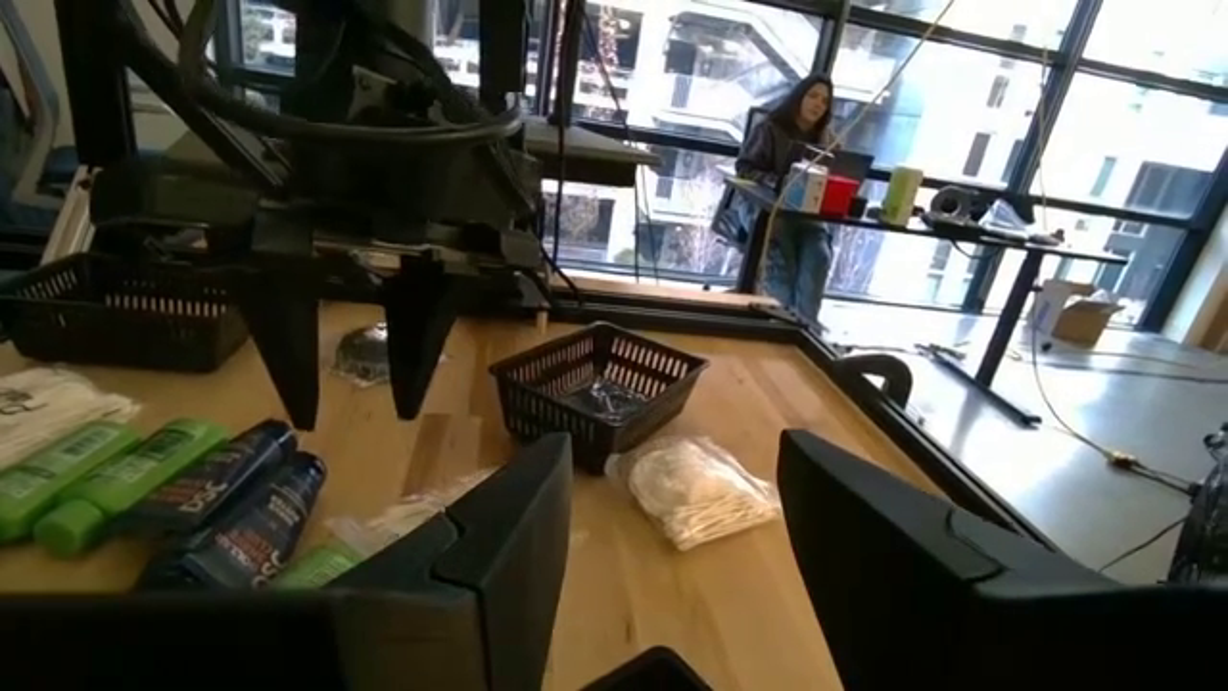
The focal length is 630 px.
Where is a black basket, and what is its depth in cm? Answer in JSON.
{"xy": [603, 356], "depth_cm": 56.1}
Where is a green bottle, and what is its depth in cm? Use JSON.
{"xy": [135, 473], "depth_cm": 32.3}
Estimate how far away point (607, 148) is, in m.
1.14
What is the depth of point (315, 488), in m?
0.35
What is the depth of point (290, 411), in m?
0.26
